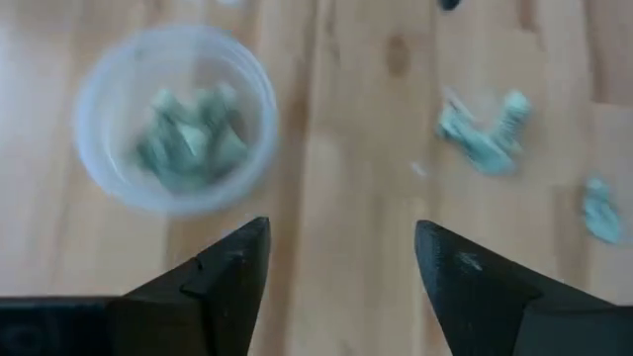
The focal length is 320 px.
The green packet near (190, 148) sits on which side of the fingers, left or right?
left
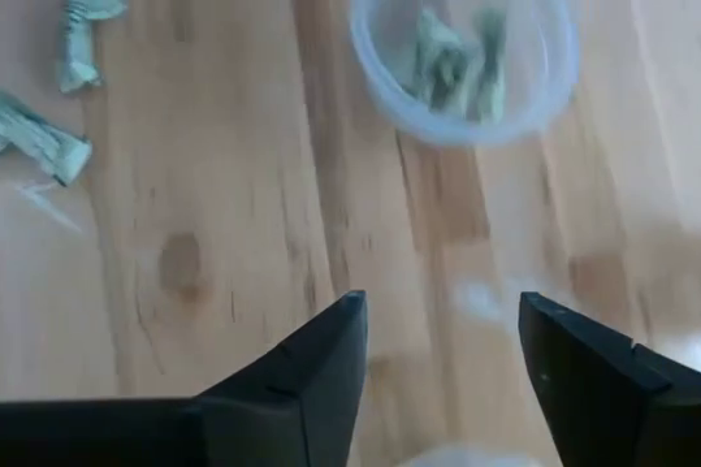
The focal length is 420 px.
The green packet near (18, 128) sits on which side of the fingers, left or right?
left
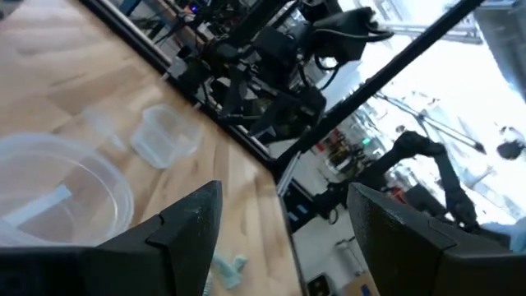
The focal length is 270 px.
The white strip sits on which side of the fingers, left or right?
left
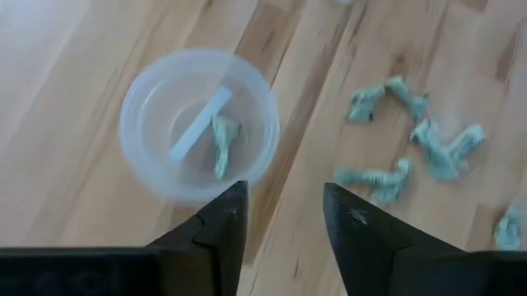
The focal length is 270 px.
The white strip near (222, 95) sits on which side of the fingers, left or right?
left
